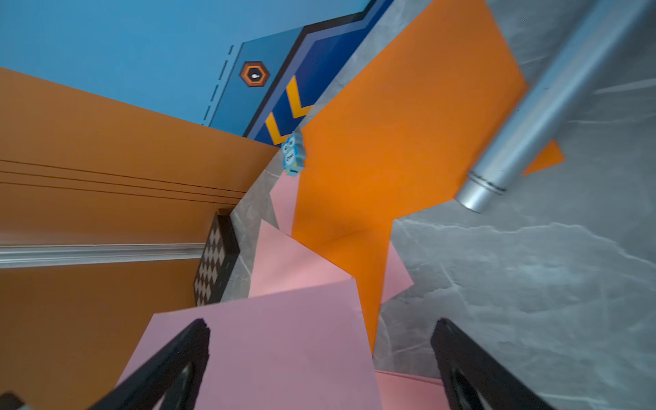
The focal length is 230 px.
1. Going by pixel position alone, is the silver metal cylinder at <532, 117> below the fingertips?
no
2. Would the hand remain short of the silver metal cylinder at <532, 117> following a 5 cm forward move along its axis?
yes
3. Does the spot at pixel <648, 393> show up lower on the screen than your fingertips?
yes
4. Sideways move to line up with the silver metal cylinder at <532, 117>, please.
right by 5.9 in
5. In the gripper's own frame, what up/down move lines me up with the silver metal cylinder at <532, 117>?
up by 2.5 in
